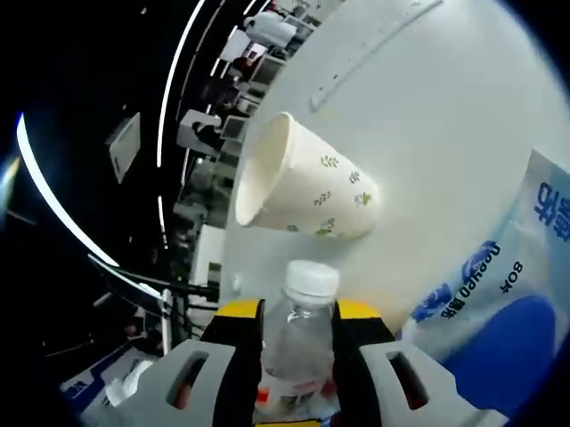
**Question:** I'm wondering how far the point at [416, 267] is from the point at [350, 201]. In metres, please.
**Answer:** About 0.054 m apart.

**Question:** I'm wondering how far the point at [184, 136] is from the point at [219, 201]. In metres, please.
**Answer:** About 1.920 m apart.

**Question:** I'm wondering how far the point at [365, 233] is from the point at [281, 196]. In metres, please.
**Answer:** About 0.075 m apart.

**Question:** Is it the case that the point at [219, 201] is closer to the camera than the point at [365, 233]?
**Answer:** Nope

